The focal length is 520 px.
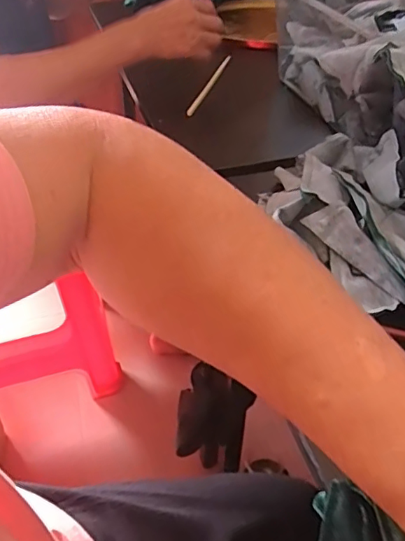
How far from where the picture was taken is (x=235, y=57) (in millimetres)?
884

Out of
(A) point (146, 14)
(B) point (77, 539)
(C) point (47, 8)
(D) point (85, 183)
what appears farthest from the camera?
(C) point (47, 8)

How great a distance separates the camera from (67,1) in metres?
0.947

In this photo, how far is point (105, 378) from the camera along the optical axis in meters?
1.238

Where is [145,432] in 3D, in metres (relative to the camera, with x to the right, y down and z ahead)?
(-0.137, 0.379, 1.261)

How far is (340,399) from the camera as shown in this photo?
0.205m

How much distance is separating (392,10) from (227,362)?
656 mm

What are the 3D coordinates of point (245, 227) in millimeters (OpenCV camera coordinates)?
(19, -20, 236)

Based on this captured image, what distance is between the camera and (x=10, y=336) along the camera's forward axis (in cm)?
109.0

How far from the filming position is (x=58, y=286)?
1.046 metres

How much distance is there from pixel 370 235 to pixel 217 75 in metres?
0.476

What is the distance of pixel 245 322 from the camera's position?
224 millimetres

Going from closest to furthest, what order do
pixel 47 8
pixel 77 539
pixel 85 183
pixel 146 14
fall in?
1. pixel 85 183
2. pixel 77 539
3. pixel 146 14
4. pixel 47 8

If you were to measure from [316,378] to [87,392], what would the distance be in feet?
3.597

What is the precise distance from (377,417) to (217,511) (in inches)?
14.38

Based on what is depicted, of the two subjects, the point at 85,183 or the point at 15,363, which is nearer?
the point at 85,183

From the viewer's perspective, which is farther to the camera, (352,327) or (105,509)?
(105,509)

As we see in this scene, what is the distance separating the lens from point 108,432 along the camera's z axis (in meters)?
1.253

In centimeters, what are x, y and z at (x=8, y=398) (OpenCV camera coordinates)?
(-43.5, 28.4, 117.4)

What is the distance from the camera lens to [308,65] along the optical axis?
680 mm

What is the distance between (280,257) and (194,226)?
0.133ft

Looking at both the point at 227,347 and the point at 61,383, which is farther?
the point at 61,383

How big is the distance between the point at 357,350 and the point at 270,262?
50 millimetres
